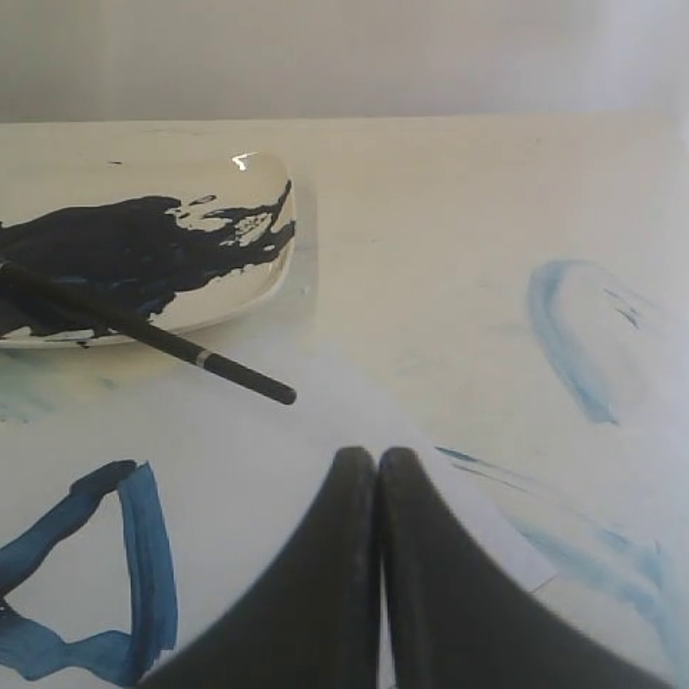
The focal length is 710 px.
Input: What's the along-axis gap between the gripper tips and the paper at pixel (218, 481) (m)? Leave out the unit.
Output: 0.169
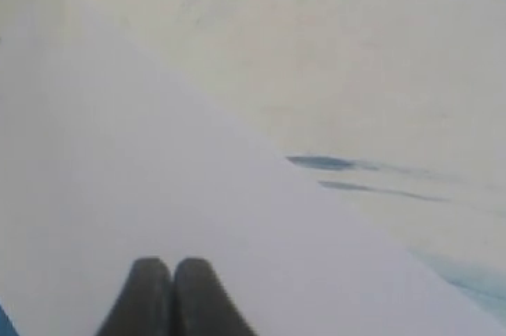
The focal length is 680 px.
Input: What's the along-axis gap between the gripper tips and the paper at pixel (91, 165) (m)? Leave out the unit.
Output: 0.123
